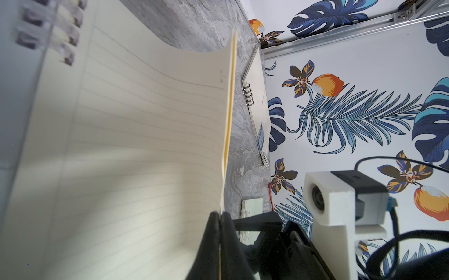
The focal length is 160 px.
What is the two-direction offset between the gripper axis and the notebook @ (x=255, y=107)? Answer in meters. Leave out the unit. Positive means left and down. [-0.081, 0.032]
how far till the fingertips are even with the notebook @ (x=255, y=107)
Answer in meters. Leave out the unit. 0.302
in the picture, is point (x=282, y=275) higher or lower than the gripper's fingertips lower
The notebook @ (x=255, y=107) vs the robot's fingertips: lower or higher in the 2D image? higher
